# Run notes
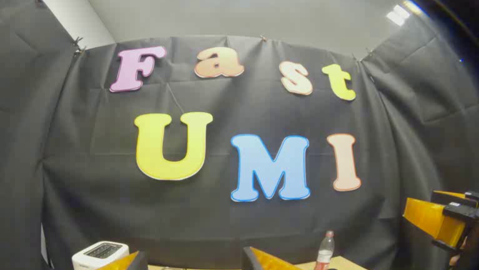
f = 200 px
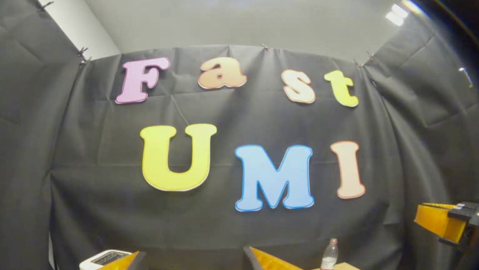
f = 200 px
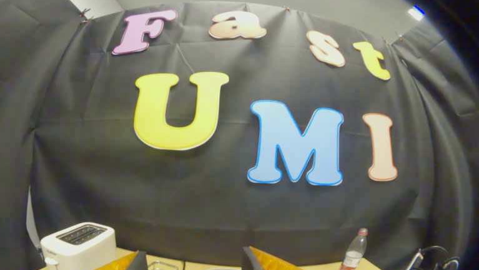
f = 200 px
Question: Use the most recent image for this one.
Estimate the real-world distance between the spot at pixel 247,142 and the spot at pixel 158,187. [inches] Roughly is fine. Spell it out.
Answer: fourteen inches

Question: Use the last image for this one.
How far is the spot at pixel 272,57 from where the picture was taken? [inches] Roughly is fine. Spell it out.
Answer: thirty-two inches

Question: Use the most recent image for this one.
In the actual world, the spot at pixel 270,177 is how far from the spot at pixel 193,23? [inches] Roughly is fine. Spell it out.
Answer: thirty-six inches

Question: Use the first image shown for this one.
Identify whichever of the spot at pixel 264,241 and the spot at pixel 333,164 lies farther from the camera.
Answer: the spot at pixel 333,164

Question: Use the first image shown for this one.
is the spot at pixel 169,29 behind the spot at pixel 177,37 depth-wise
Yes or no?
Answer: yes

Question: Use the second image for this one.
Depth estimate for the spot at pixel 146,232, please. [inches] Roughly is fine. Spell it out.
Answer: twenty-eight inches

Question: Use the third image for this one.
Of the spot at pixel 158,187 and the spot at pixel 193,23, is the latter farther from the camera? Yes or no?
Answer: yes

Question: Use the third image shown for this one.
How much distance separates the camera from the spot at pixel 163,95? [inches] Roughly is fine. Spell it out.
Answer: twenty-eight inches

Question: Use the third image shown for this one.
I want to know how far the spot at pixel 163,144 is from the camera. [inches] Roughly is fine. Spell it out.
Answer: twenty-six inches

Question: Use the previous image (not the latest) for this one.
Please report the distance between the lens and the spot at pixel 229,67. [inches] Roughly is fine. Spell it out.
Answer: forty-six inches

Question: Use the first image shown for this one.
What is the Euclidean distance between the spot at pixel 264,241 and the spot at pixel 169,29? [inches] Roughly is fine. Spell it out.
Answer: one hundred nineteen inches

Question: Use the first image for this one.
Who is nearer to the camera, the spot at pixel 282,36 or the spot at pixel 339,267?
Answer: the spot at pixel 339,267

